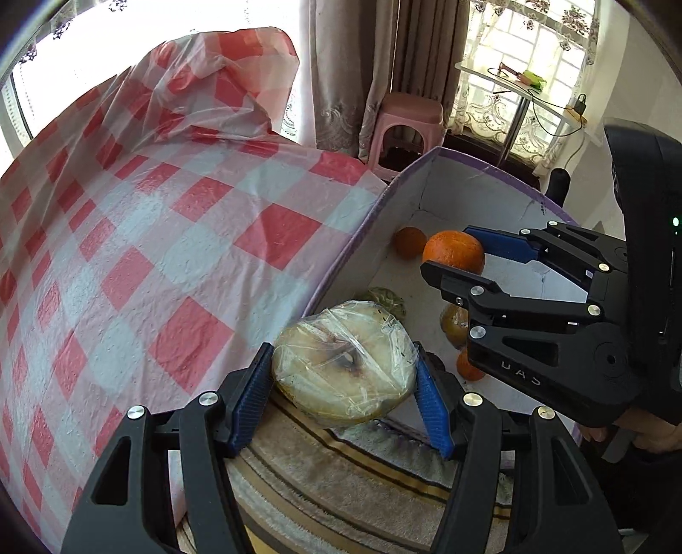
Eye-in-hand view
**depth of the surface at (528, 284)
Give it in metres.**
0.320 m

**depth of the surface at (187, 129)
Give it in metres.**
0.287 m

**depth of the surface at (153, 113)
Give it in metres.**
0.279 m

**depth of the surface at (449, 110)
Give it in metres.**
1.156 m

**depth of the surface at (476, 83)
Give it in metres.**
1.117 m

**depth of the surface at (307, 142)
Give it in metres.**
1.080 m

